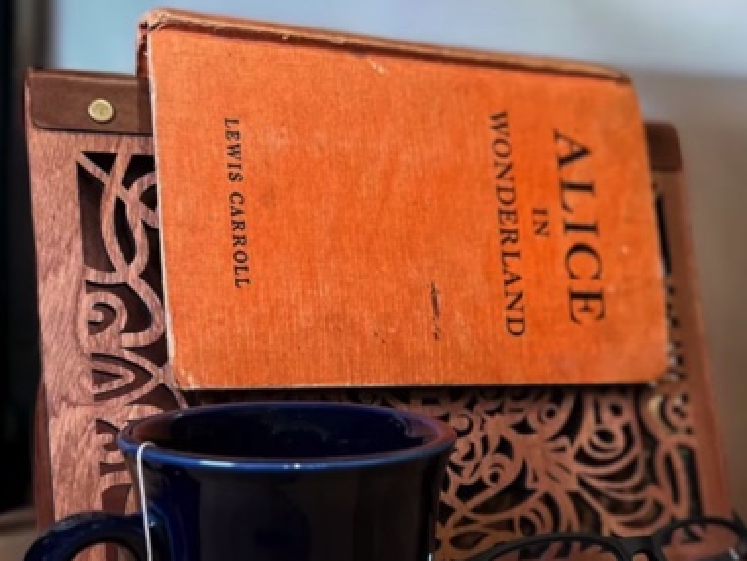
Operator: With the gripper opened to 7.9 cm, will the orange hardcover book fit between the fingers? Return JSON.
Robot: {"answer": false}
Operator: Who's closer to the camera, the wooden tray seen at (x=481, y=497) or the tea bag string? Return JSON.
Robot: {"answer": "tea bag string"}
